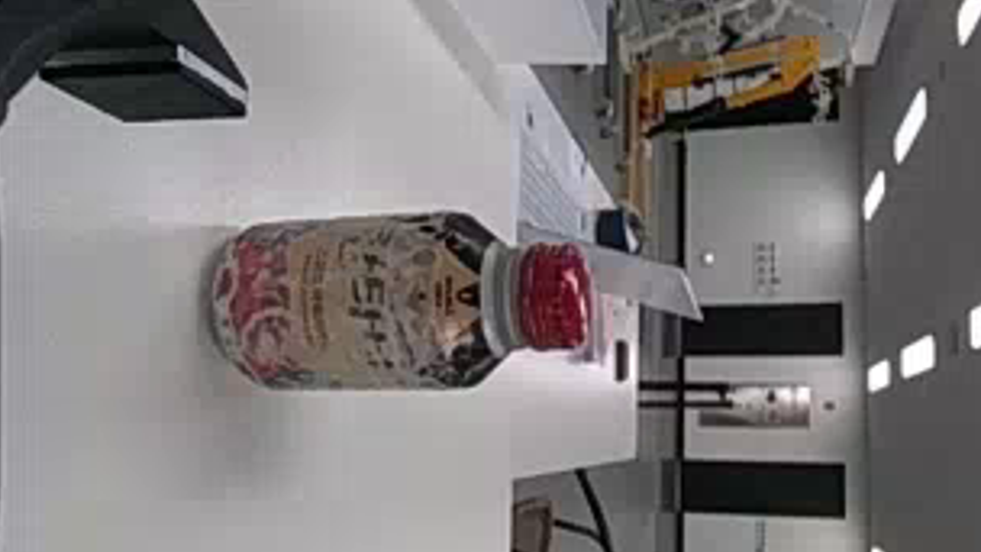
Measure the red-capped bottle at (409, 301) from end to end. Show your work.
Physical span ≈ 13.4 cm
Edge pixels: (214, 301), (592, 301)
Span in the image = 592 − 214 = 378 px
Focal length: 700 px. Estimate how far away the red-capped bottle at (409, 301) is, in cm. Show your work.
Distance = focal length × physical span ÷ span in the image = 700 × 13.4 ÷ 378 = 24.8 cm
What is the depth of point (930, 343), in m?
6.131
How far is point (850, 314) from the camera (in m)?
8.623
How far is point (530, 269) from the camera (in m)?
0.240
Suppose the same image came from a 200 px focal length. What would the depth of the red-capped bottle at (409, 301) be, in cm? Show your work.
Distance = focal length × physical span ÷ span in the image = 200 × 13.4 ÷ 378 = 7.1 cm
